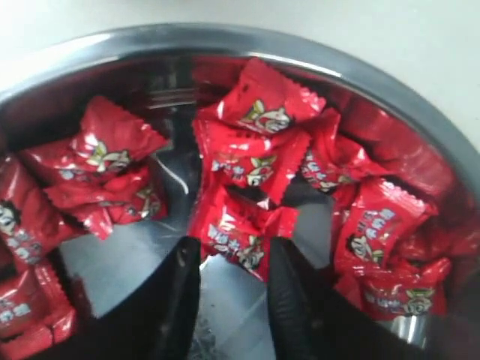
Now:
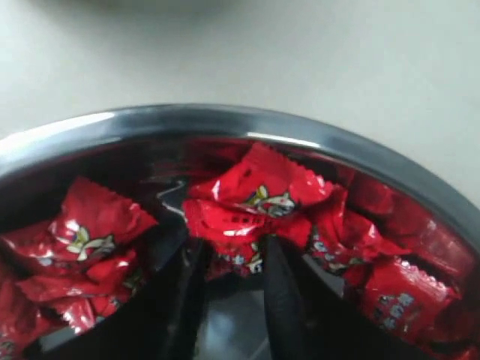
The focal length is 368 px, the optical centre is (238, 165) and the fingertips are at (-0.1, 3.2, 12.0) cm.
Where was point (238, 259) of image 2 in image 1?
[238, 169]
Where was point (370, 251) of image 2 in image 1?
[358, 171]
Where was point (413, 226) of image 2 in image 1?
[400, 150]
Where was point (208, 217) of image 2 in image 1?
[214, 133]
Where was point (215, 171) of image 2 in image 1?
[220, 94]
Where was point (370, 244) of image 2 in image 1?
[358, 166]
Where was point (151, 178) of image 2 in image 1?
[161, 102]
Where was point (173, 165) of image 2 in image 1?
[181, 89]
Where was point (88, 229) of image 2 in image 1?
[105, 143]
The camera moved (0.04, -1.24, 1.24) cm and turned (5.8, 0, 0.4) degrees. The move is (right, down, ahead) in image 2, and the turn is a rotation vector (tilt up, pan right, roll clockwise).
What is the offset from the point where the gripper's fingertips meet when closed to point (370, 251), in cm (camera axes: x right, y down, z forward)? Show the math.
Same point in image 1: (358, 171)
Lens distortion: small
Without the rotation = (358, 171) rotated by (-5.8, 0, -0.4) degrees = (359, 208)
Disparity in y = 208 - 251 = -43 px
Pixels from centre = 208 - 165 = 43 px
Depth = (focal length * move down - pixels from centre * move ahead) / disparity = (368 * (-1.24) - 43 * 1.24) / (-43) = (-456.32 - 53.32) / (-43) = -509.64 / (-43) = 11.9 cm
Right of the camera = (x - centre x) * depth / focal length = (370 - 238) * 11.9 / 368 = 4.3 cm
Down from the camera = (y - centre y) * depth / focal length = (251 - 165) * 11.9 / 368 = 2.8 cm
Offset = (right, down, depth) - fingertips = (4.3, 2.8, 11.9) - (-0.1, 3.2, 12.0) = (4.4, -0.4, -0.1) cm
Would the fingertips close on that exact spot? maybe
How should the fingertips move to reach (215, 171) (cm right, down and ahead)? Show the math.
Same point in image 1: (220, 94)
Lens distortion: small
Without the rotation = (220, 94) rotated by (-5.8, 0, -0.4) degrees = (220, 132)
Disparity in y = 132 - 171 = -39 px
Pixels from centre = 132 - 165 = -33 px
Depth = (focal length * move down - pixels from centre * move ahead) / disparity = (368 * (-1.24) - (-33) * 1.24) / (-39) = (-456.32 - (-40.92)) / (-39) = -415.4 / (-39) = 10.7 cm
Right of the camera = (x - centre x) * depth / focal length = (215 - 238) * 10.7 / 368 = -0.7 cm
Down from the camera = (y - centre y) * depth / focal length = (171 - 165) * 10.7 / 368 = 0.2 cm
Offset = (right, down, depth) - fingertips = (-0.7, 0.2, 10.7) - (-0.1, 3.2, 12.0) = (-0.6, -3.0, -1.3) cm
Would the fingertips close on that exact spot? no
